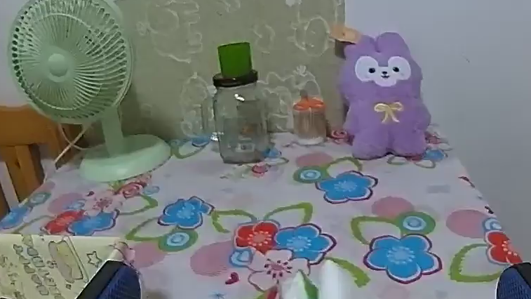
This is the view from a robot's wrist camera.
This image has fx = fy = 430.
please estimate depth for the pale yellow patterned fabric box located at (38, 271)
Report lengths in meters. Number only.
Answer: 0.329
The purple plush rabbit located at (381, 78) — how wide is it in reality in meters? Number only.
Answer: 0.121
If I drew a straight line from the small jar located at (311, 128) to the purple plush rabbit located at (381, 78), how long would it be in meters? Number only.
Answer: 0.151
